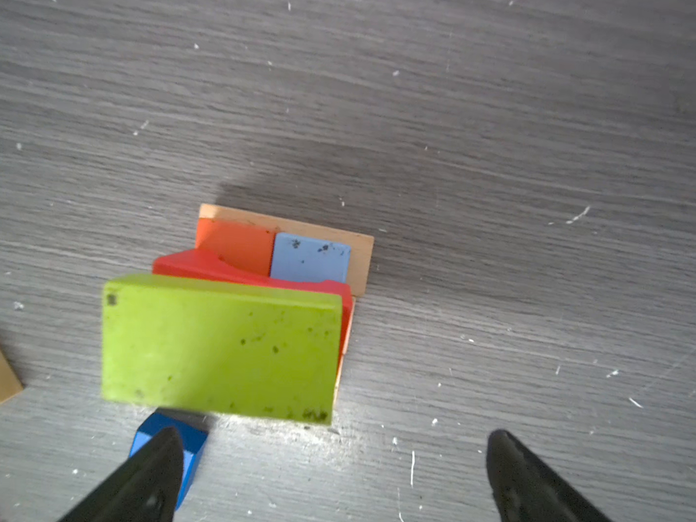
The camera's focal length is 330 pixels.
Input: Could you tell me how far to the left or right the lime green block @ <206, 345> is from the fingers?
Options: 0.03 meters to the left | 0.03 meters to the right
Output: 0.03 meters to the left
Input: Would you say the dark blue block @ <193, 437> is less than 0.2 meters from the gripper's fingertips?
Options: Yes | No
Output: Yes
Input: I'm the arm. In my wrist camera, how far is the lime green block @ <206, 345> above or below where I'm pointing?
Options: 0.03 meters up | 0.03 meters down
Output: 0.03 meters up
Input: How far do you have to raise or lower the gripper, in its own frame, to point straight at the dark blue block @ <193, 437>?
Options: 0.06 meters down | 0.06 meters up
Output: 0.06 meters down
